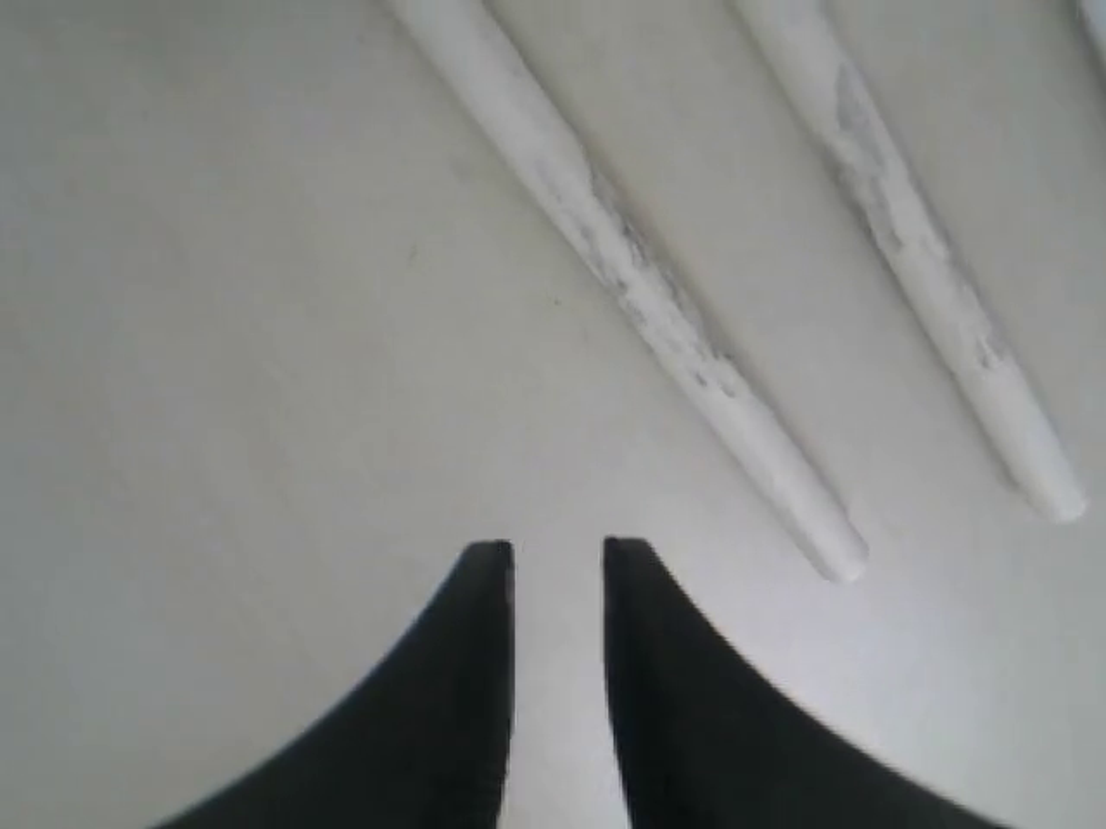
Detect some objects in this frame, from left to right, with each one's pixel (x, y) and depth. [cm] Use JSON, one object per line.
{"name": "white rod", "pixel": [460, 38], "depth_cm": 15.4}
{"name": "white rod", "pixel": [825, 87], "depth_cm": 16.8}

